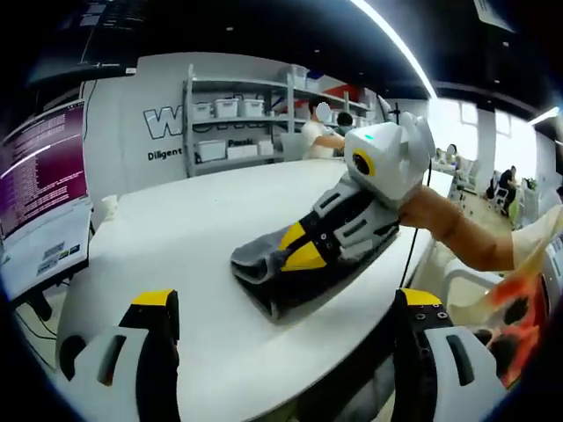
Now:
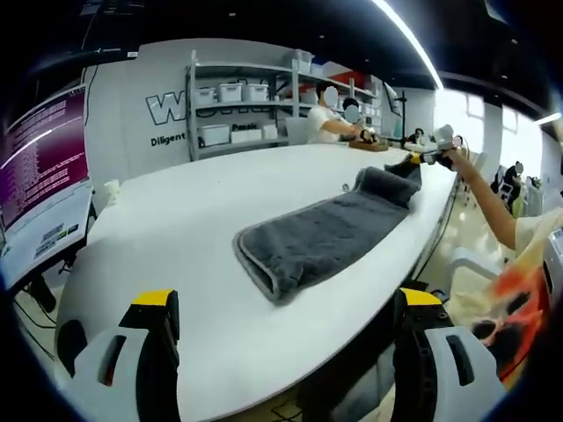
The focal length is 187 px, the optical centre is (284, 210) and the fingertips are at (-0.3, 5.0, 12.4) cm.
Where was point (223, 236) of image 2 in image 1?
[219, 257]
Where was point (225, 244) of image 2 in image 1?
[222, 265]
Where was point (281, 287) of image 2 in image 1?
[279, 308]
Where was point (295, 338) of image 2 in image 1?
[294, 355]
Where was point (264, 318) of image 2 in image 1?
[263, 338]
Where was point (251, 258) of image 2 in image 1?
[248, 278]
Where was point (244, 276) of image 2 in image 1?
[242, 296]
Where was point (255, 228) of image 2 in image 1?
[252, 247]
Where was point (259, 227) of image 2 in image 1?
[256, 245]
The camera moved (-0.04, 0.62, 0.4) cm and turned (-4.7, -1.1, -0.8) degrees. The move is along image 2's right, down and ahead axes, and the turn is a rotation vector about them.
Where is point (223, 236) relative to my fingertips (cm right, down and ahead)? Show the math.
In image 1: (219, 257)
Lens distortion: small
Without the rotation = (219, 257) rotated by (4.7, 1.1, 0.8) degrees = (224, 240)
Shift in y = 240 - 236 = 4 px, too small to triangulate
Depth: about 32.3 cm
Right of the camera: about -11.2 cm
Down from the camera: about 4.7 cm
Offset = (right, down, depth) - fingertips = (-11.2, 4.7, 32.3) - (-0.3, 5.0, 12.4) = (-10.9, -0.3, 19.9) cm
Is that point where the fingertips would close? no
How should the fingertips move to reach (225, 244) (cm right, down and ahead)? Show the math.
In image 1: (222, 265)
Lens distortion: small
Without the rotation = (222, 265) rotated by (4.7, 1.1, 0.8) degrees = (227, 248)
Shift in y = 248 - 244 = 4 px, too small to triangulate
Depth: about 30.3 cm
Right of the camera: about -10.1 cm
Down from the camera: about 5.8 cm
Offset = (right, down, depth) - fingertips = (-10.1, 5.8, 30.3) - (-0.3, 5.0, 12.4) = (-9.8, 0.8, 17.9) cm
Is that point where the fingertips would close? no
